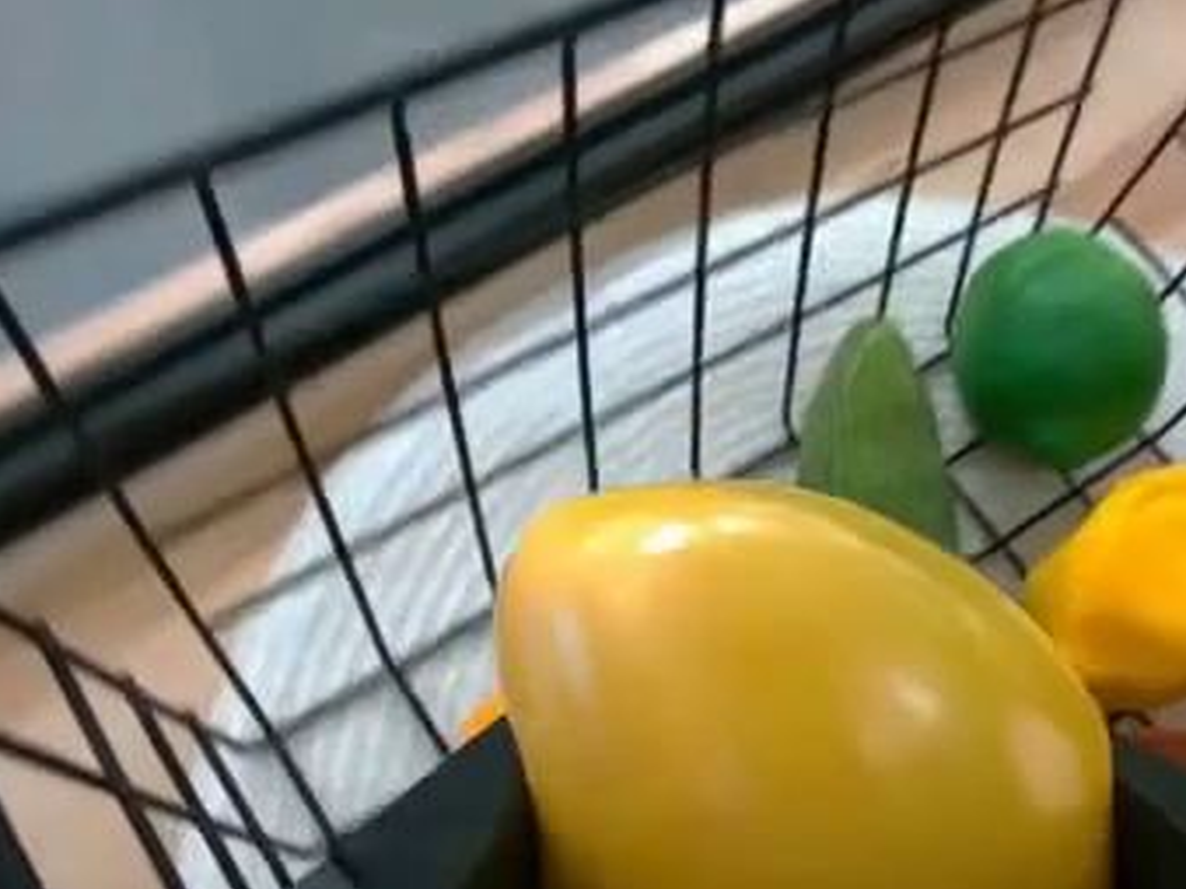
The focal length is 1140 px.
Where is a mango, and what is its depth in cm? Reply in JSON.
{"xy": [802, 827], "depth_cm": 8.1}
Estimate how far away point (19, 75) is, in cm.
132.9
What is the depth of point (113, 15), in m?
1.389
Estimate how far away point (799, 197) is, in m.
0.321
